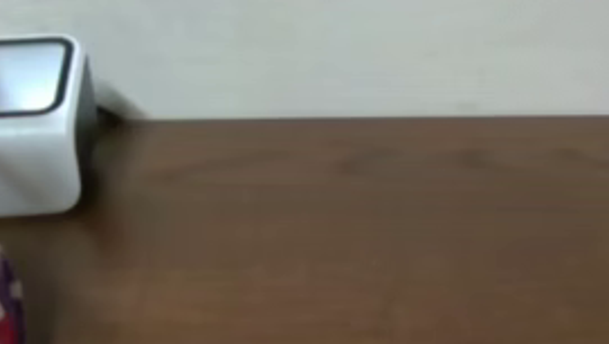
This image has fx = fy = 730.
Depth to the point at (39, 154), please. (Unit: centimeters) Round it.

47 centimeters

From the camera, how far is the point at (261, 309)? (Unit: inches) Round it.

16 inches

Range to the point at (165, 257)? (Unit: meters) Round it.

0.44 meters

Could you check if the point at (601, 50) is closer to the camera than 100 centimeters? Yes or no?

yes

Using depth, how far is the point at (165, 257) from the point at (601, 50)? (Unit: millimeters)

388 millimeters

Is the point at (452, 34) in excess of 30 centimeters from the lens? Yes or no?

yes

